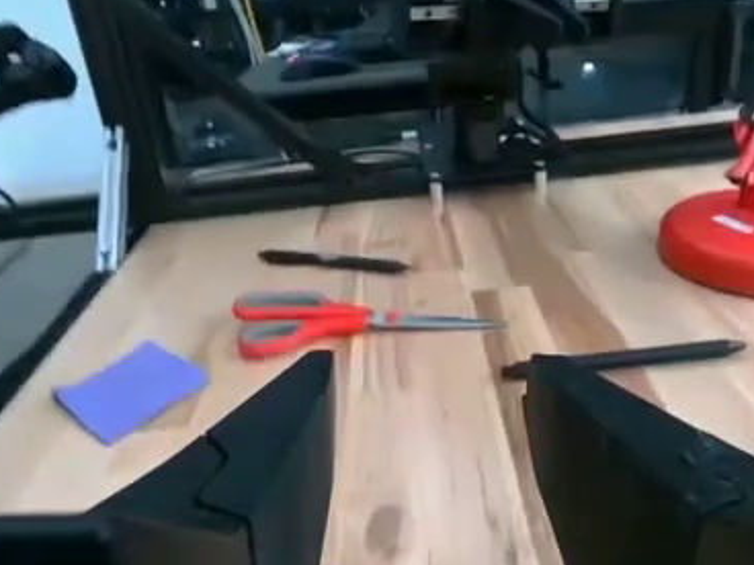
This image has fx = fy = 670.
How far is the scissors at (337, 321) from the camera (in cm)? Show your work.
Physical span ≈ 15.2 cm
Endpoints: (245, 326), (456, 316)
Apparent span = √((456 − 245)² + (326 − 316)²) = 211 px
Distance from the camera = focal length × physical span / apparent span = 670 × 15.2 / 211 = 48.3 cm
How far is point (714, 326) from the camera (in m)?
0.425
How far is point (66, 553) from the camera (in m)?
0.036
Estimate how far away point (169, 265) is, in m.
0.619
